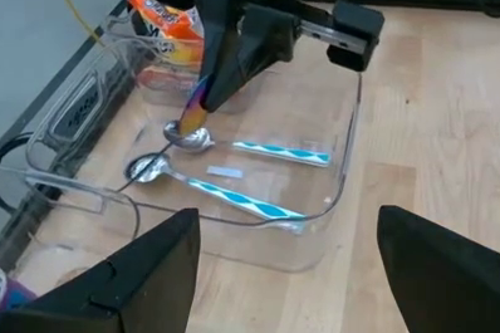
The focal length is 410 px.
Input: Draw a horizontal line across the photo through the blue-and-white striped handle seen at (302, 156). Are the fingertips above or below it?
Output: Below
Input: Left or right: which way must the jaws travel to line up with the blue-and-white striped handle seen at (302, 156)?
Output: Right
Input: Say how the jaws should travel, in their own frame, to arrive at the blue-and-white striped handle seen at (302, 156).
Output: Right: 44 mm, down: 95 mm, forward: 294 mm
